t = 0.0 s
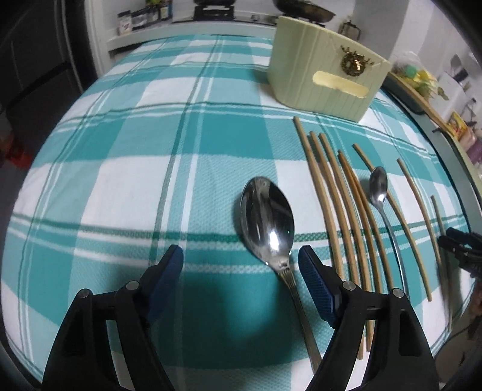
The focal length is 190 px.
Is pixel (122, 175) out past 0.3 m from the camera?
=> no
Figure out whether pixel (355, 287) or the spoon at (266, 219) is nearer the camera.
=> pixel (355, 287)
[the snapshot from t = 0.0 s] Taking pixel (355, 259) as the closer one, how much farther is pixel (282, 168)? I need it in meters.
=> 0.044
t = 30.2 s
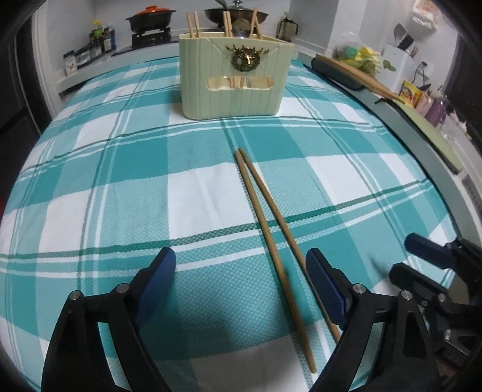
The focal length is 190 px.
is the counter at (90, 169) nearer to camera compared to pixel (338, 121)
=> yes
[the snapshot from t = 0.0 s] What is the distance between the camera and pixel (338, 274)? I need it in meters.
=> 0.121
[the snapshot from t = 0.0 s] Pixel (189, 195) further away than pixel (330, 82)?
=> no
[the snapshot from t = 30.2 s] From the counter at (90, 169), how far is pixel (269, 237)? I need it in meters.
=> 0.230
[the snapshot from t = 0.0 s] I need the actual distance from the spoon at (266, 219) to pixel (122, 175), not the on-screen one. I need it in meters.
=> 0.135
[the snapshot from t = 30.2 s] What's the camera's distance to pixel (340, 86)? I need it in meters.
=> 0.471
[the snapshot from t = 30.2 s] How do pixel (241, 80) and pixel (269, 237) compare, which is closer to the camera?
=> pixel (269, 237)
